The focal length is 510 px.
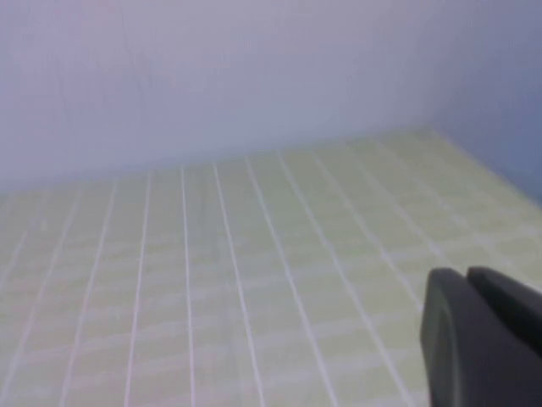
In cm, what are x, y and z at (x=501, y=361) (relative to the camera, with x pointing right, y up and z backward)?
(3.3, -2.1, -7.5)

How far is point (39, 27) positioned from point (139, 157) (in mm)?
214

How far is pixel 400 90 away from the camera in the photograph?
79.5cm

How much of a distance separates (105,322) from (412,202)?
1.234ft

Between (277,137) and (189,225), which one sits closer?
(189,225)

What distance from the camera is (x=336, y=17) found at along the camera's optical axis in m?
0.723

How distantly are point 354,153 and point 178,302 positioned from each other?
15.73 inches

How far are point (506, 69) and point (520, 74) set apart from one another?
0.025 meters

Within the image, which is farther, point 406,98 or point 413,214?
point 406,98

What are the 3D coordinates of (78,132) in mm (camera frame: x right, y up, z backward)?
(-275, 118, -745)

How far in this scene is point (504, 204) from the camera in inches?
23.55

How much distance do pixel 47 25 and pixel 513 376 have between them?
0.728m

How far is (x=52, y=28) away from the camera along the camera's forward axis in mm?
671

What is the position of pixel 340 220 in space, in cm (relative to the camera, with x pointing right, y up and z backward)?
(8.4, -0.7, -60.8)

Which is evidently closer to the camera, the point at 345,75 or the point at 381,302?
the point at 381,302

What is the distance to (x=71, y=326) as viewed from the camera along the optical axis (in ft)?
1.589

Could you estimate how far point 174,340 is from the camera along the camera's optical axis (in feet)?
1.474

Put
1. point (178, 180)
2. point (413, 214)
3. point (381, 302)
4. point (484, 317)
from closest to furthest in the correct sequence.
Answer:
point (484, 317)
point (381, 302)
point (413, 214)
point (178, 180)

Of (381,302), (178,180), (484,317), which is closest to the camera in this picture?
(484,317)

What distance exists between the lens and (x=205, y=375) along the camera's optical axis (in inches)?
16.07

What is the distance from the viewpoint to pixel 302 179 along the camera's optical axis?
0.723 meters

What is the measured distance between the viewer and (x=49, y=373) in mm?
430

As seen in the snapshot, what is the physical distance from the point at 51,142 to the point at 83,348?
397 mm
